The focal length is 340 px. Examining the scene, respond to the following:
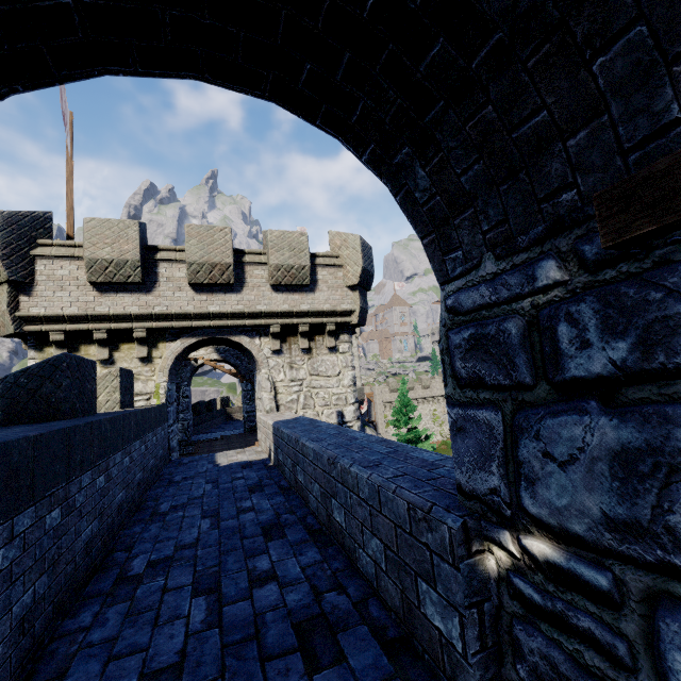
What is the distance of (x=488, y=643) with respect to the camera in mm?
1888

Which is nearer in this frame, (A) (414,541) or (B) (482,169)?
(B) (482,169)

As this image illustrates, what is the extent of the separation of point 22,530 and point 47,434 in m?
0.76

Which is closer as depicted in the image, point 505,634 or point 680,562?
point 680,562

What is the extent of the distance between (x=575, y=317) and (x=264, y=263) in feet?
36.1

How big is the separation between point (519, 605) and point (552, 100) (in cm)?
234

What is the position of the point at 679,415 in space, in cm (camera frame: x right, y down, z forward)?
(110, 24, 111)

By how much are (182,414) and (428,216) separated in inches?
713

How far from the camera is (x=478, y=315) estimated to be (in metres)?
1.93

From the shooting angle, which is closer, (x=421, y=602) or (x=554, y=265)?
(x=554, y=265)

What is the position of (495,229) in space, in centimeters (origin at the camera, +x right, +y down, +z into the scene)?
(80, -57, 176)

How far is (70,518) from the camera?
11.1 ft

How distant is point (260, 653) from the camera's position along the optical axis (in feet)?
8.09

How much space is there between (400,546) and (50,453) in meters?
3.11

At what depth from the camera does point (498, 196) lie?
5.54 feet

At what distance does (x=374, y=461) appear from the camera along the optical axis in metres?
3.51

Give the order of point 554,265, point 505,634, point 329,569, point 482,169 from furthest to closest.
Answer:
point 329,569 > point 505,634 > point 482,169 > point 554,265

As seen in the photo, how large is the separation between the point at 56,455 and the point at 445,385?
11.5 ft

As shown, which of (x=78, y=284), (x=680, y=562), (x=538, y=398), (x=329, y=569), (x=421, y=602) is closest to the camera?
(x=680, y=562)

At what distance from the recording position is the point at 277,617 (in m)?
2.80

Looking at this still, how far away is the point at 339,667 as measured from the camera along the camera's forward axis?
227 centimetres

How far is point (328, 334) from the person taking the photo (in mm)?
12312

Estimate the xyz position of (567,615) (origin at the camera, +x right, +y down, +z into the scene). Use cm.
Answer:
(100, 122, 150)
